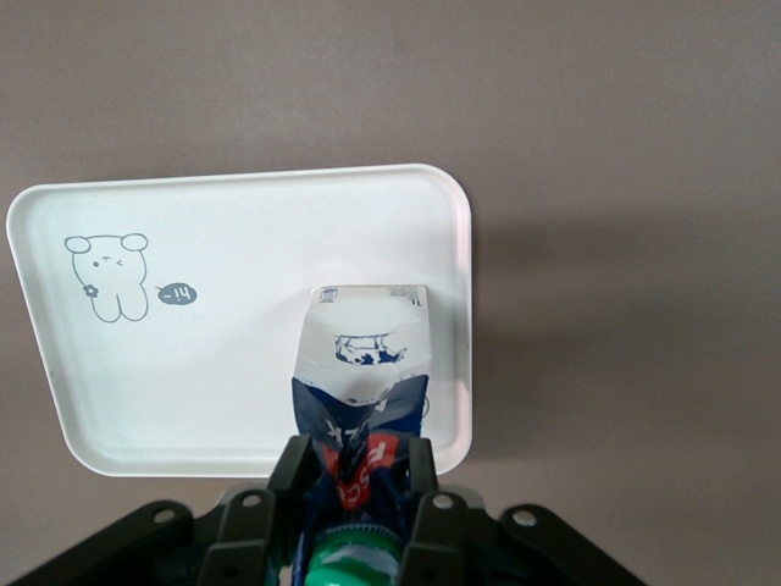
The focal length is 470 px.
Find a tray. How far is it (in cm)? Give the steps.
Pixel: (166, 287)
Edge pixels: (237, 174), (246, 477)
Span in the image = √((246 - 237)² + (477 - 174)²) = 303 px
Physical span ≈ 22.6 cm
Distance = focal length × physical span / span in the image = 470 × 22.6 / 303 = 35.1 cm
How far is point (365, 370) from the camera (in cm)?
20.7
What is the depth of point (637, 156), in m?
0.288
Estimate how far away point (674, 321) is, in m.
0.314
